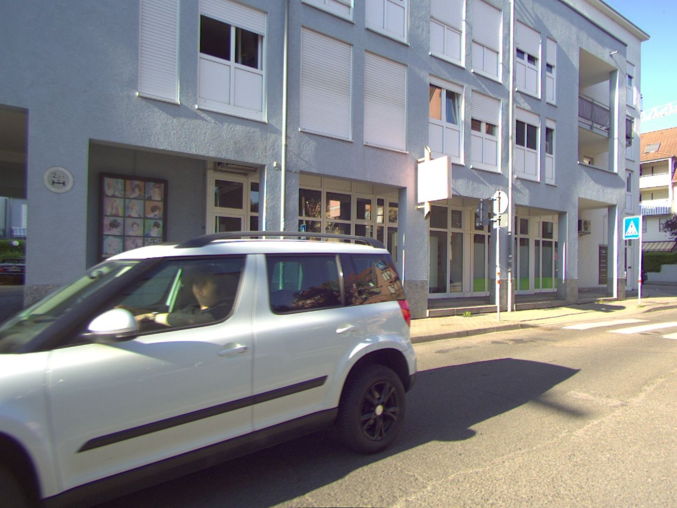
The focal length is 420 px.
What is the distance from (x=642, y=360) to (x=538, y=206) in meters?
8.98

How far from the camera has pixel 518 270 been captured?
16465 millimetres

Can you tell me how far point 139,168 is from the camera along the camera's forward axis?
897 cm

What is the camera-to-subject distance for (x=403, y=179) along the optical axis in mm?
10975

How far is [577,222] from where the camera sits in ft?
61.3

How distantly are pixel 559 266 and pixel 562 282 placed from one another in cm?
61

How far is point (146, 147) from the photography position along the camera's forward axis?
296 inches

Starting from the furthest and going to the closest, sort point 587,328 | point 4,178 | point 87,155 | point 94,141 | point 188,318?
point 4,178
point 587,328
point 87,155
point 94,141
point 188,318

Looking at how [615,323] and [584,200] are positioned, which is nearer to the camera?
[615,323]

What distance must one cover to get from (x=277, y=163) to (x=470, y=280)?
890 centimetres

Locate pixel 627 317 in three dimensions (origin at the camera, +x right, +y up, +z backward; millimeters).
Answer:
(8785, -1858, -12612)

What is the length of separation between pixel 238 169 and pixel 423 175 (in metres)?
4.68

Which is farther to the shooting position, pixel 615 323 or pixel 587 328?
pixel 615 323

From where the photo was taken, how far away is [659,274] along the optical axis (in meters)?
38.3

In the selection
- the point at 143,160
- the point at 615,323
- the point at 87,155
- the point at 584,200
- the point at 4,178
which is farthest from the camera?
the point at 584,200

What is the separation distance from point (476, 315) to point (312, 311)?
990cm

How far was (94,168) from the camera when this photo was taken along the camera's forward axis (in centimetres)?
851

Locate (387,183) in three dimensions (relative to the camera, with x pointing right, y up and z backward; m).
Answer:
(1.25, 1.74, -10.64)

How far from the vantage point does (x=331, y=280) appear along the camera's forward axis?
3.13 m

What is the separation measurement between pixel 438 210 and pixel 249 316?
1320 centimetres

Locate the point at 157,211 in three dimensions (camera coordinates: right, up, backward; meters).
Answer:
(-3.93, 0.88, -9.07)

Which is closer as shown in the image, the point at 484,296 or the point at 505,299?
the point at 505,299

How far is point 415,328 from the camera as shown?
142 inches
